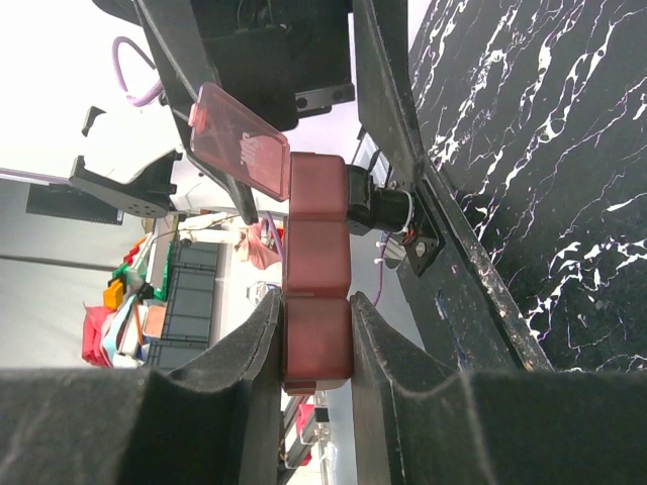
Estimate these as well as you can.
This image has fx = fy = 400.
Question: What's the depth to the spot at (412, 84) (metres)?
Answer: 0.6 m or so.

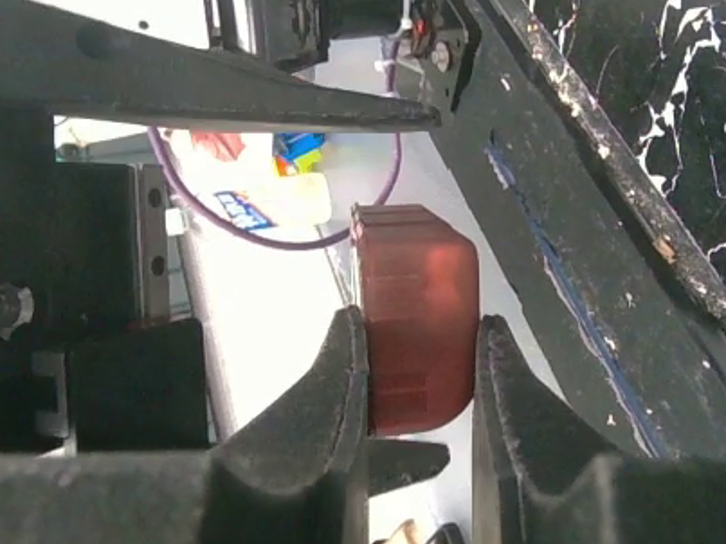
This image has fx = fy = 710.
Question: What's the depth to the spot at (413, 123) (metres)?
Answer: 0.2 m or so.

